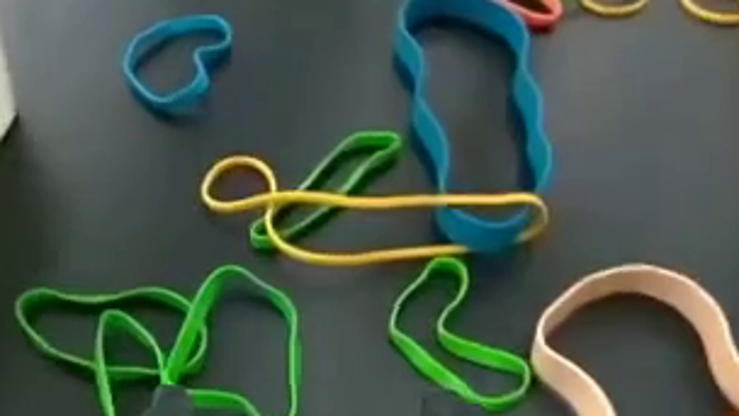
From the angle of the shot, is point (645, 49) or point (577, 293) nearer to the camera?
point (577, 293)

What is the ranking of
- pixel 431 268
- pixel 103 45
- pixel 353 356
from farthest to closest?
pixel 103 45, pixel 431 268, pixel 353 356

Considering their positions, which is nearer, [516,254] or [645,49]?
[516,254]

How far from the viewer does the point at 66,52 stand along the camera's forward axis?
380 millimetres

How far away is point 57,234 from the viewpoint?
1.005ft

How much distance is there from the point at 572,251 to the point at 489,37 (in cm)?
13.1

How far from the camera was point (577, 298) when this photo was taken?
298mm

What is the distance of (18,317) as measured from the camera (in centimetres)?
27.5

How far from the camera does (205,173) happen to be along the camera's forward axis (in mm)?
334

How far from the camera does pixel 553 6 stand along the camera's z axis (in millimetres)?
416

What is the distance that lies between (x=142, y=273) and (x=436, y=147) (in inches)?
5.22

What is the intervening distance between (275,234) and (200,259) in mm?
31

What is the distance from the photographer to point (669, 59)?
1.319 feet

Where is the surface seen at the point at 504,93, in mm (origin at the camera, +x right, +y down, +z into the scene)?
(59, -51, 379)

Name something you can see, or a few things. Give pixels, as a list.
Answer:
- green band [173,346]

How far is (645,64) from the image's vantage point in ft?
1.307

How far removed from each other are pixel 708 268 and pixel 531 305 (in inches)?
2.82

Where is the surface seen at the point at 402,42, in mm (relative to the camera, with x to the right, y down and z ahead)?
(13, -77, 384)
